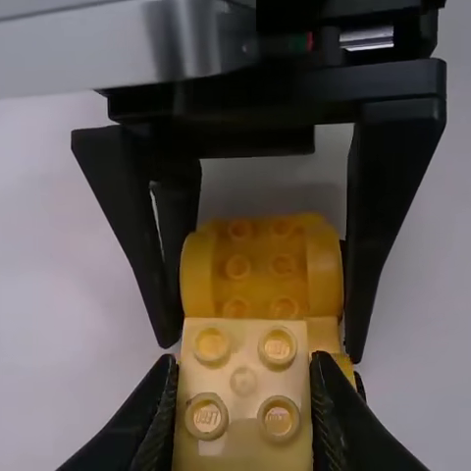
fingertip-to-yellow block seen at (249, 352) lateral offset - 0.3 centimetres right
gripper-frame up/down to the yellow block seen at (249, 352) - 0.8 centimetres up
